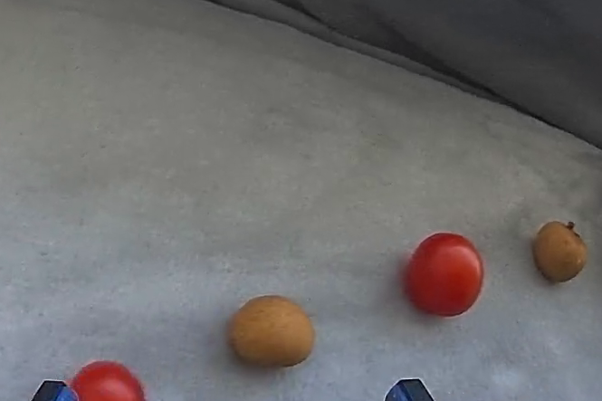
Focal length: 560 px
(1) Would you be wrong to say the cherry tomato near x=444, y=269 is in neither the centre nor the left of the picture?
Solution: no
(2) In a per-half count of items, which half's total, right or left, does the cherry tomato near x=444, y=269 not add to?
Solution: left
